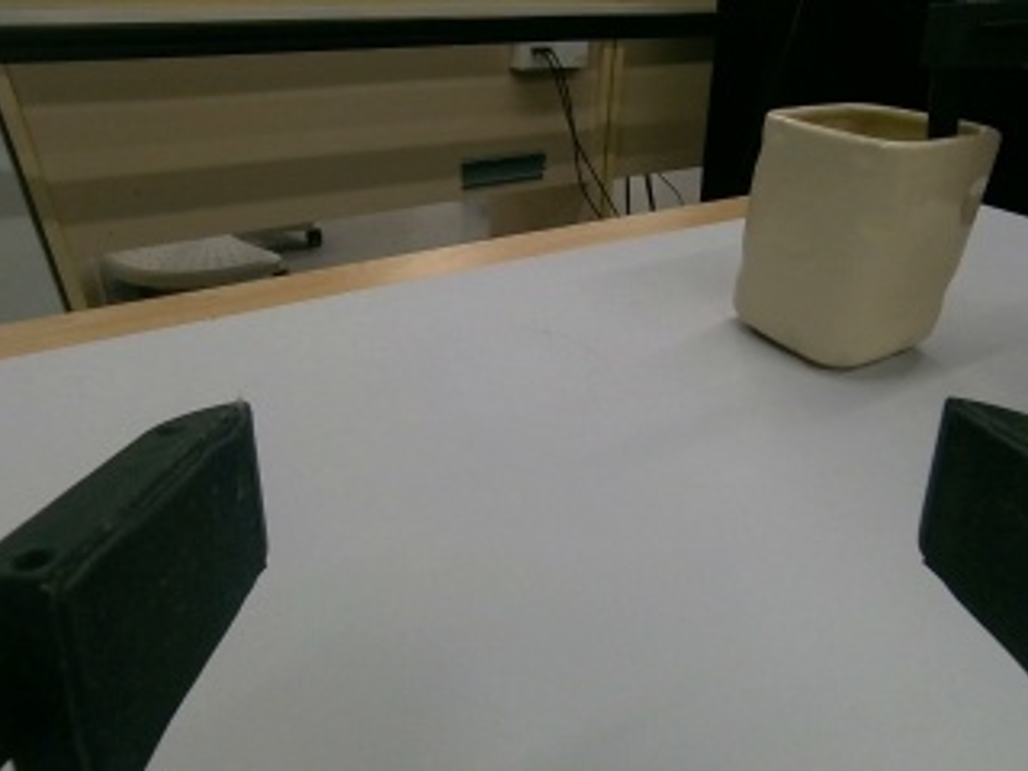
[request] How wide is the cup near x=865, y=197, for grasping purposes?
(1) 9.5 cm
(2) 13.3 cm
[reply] 1
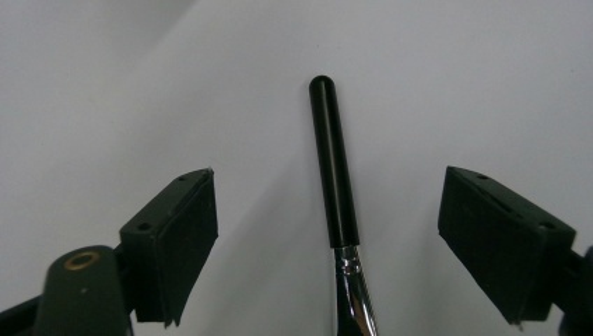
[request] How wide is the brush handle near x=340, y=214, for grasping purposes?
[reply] 1.1 cm.
